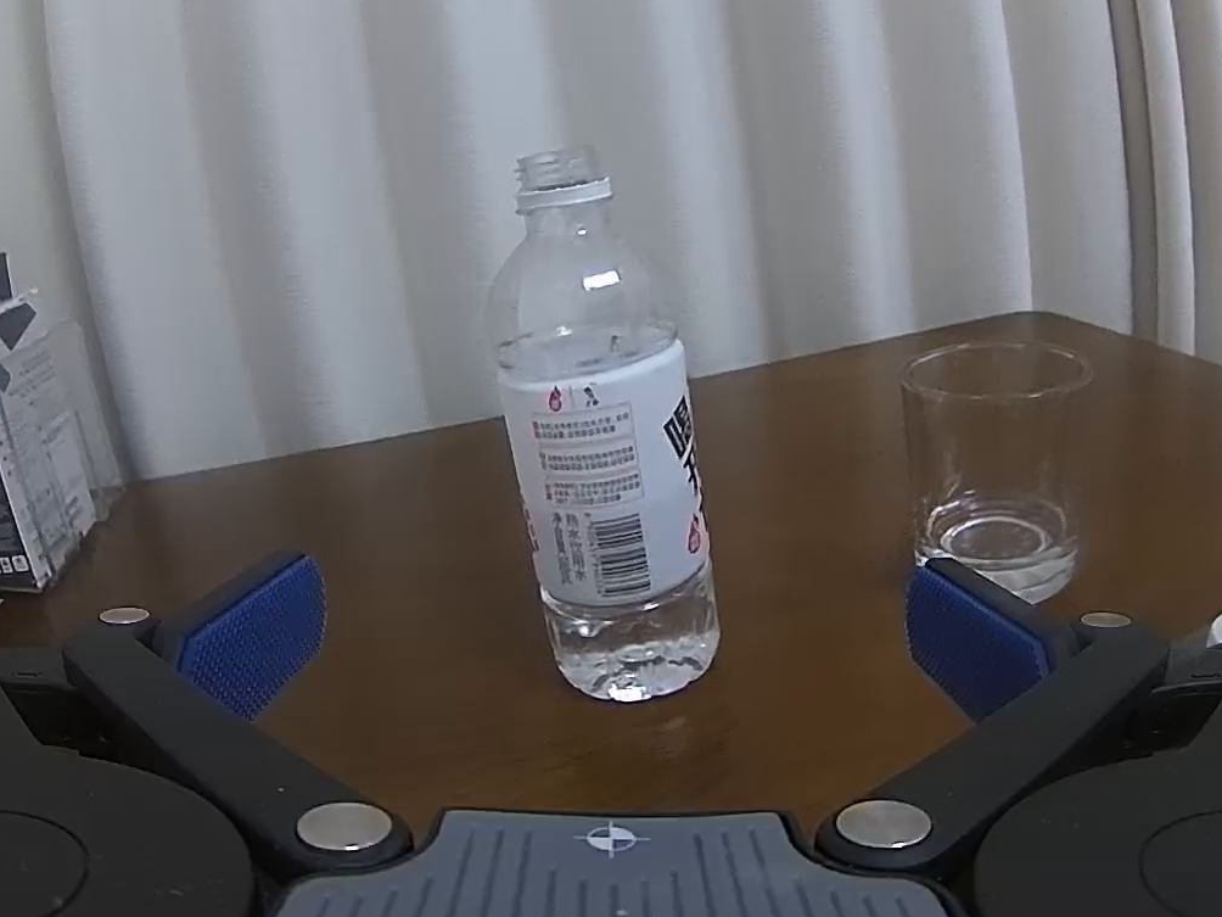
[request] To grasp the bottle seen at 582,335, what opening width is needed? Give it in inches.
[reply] roughly 2.2in
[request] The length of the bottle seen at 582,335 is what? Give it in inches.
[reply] I'd guess 7.1in.
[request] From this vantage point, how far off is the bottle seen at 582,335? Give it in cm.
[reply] Roughly 26.2cm.
